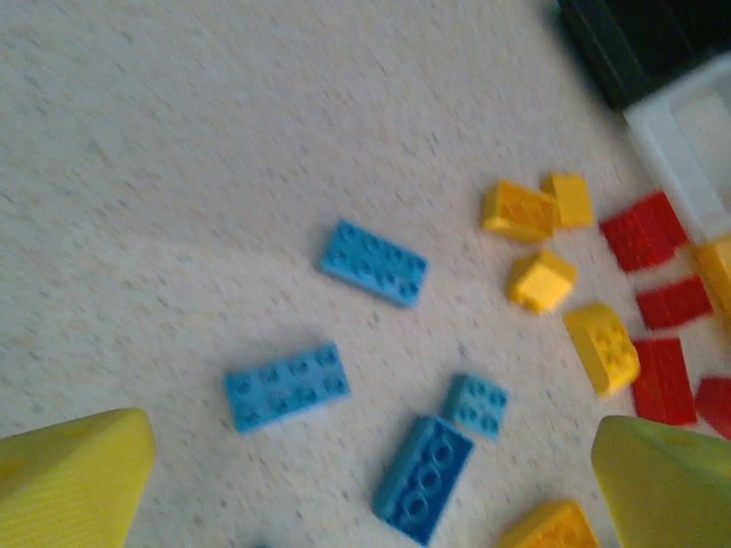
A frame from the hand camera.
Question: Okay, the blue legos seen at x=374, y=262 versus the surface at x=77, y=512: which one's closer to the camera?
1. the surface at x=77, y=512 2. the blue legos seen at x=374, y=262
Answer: 1

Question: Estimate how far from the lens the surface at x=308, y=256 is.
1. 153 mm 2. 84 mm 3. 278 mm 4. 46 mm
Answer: 3

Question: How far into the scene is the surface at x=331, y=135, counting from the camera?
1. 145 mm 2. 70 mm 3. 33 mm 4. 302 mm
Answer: 4

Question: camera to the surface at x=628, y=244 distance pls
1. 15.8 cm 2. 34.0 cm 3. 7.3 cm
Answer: 2

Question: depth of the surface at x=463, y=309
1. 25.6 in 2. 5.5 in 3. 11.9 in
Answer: 3

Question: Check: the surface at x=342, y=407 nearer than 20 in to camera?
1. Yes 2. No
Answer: 1

